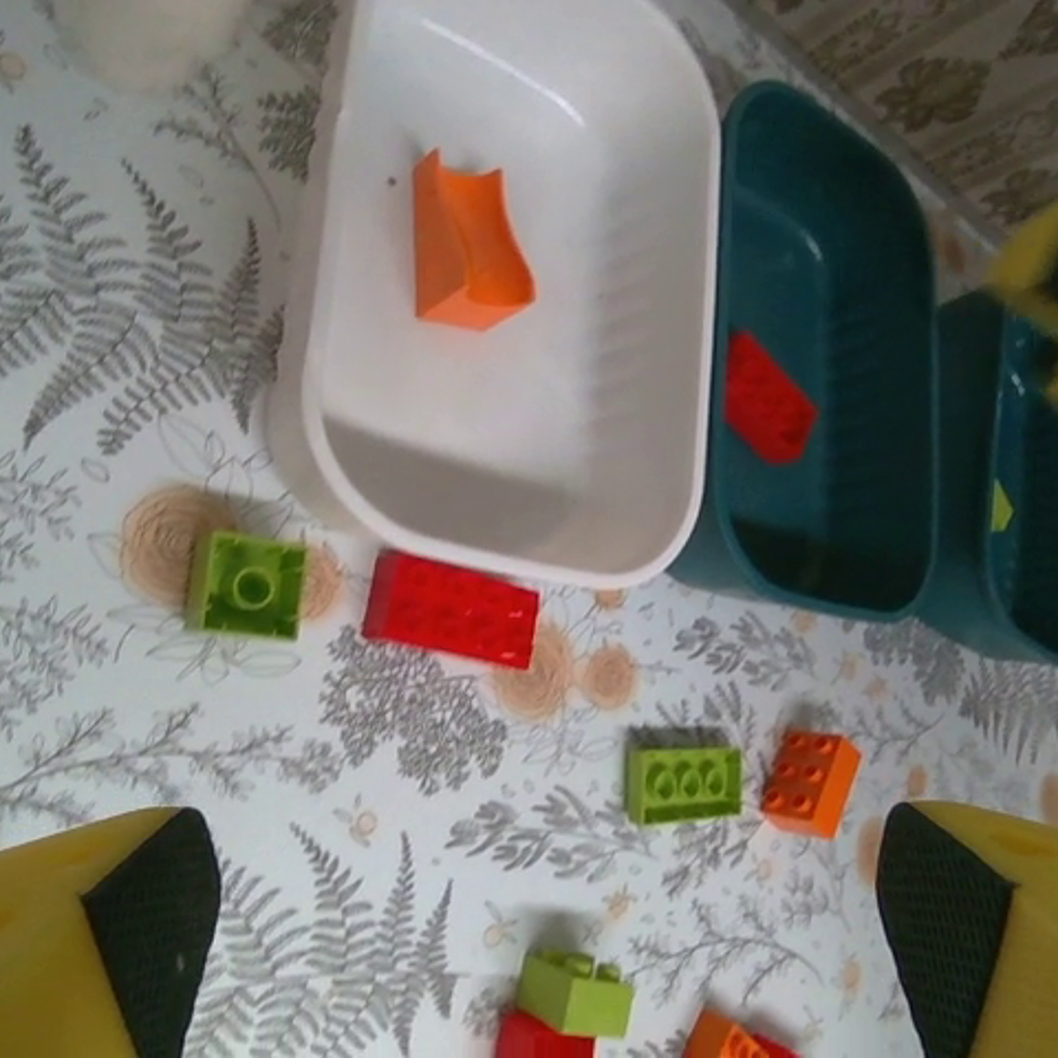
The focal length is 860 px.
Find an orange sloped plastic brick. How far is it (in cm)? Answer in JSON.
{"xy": [470, 265], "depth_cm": 32.1}
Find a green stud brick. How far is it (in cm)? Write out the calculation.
Location: (245, 583)
Edge pixels: (192, 578), (299, 590)
Span in the image = √((299 − 192)² + (590 − 578)²) = 108 px
Physical span ≈ 3.3 cm
Distance = focal length × physical span / span in the image = 860 × 3.3 / 108 = 26.3 cm
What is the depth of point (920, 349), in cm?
45.2
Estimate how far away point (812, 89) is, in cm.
52.7
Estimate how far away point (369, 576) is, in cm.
31.9
